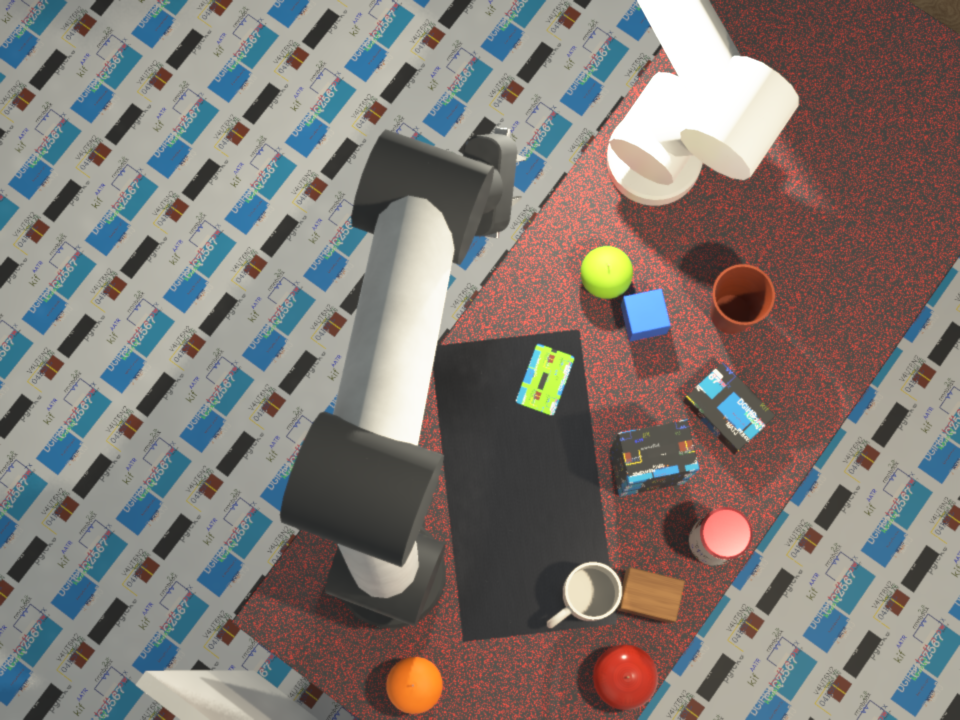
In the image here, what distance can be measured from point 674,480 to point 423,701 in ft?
1.400

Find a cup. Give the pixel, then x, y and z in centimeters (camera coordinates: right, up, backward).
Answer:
(741, 298), at (35.7, 8.4, -216.7)

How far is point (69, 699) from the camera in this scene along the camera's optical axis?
2.676 metres

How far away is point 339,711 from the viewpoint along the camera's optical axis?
8.755ft

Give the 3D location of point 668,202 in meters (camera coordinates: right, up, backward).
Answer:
(0.260, 0.217, -2.188)

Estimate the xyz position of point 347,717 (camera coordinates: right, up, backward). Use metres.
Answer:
(-0.222, -0.600, -2.667)

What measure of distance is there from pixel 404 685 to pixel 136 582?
2.810 ft

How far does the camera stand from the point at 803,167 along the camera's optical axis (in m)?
2.206

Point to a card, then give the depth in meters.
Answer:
(545, 379), 2.151 meters

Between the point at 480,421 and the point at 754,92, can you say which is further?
the point at 480,421

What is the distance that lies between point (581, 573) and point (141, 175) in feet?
4.012

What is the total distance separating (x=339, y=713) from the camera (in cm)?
266.8

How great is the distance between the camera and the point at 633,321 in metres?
2.113

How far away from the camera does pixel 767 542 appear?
2716 mm

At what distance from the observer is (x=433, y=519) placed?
6.946 feet

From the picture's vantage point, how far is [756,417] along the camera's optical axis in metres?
2.098

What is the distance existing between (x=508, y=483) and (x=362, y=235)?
839 millimetres

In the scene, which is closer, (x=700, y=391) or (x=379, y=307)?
(x=379, y=307)

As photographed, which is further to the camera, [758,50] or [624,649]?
[758,50]
